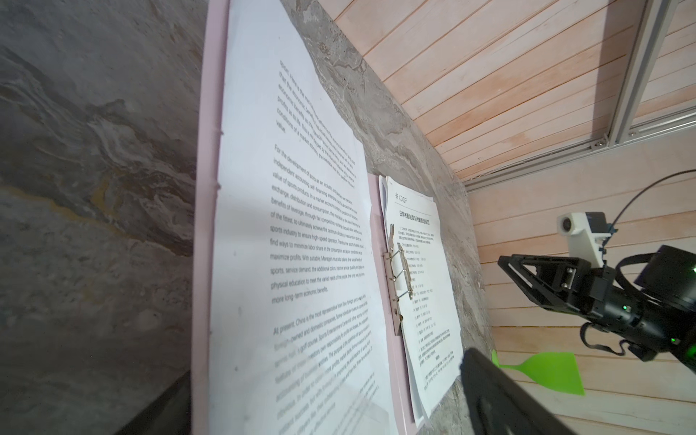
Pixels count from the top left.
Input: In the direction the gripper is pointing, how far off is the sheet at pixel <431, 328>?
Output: Roughly 8.1 inches.
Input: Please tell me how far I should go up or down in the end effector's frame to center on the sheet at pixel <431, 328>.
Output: Down: 8.5 inches.
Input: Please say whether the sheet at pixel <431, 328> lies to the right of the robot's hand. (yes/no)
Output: yes
